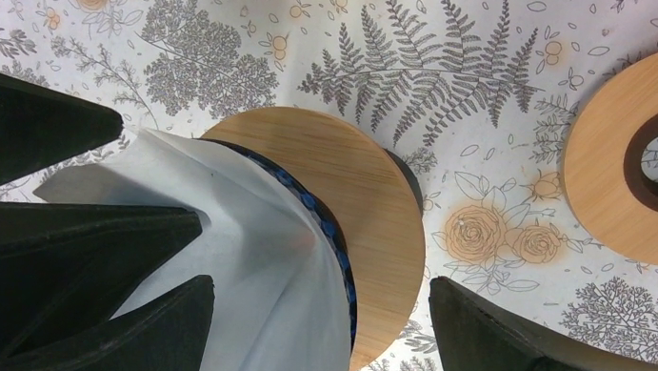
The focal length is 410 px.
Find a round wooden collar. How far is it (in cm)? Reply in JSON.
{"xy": [334, 159], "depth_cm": 15.9}
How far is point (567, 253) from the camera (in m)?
0.27
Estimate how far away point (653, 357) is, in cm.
26.9
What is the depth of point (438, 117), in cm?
27.8
